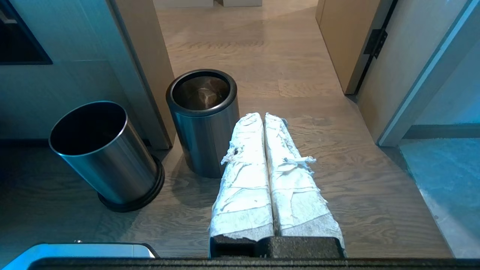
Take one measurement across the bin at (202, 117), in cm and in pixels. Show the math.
Physical size ≈ 37.1 cm
Edges: (199, 70), (208, 177)
Apparent size = sqrt((208 - 199)^2 + (177 - 70)^2) = 107 px
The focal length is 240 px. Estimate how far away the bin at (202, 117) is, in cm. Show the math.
Distance = focal length * physical size / apparent size = 240 * 37.1 / 107 = 83.2 cm
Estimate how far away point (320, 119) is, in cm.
104.2
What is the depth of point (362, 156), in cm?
90.9
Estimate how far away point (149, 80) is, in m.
0.739
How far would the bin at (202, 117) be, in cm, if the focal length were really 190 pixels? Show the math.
Distance = focal length * physical size / apparent size = 190 * 37.1 / 107 = 65.9 cm
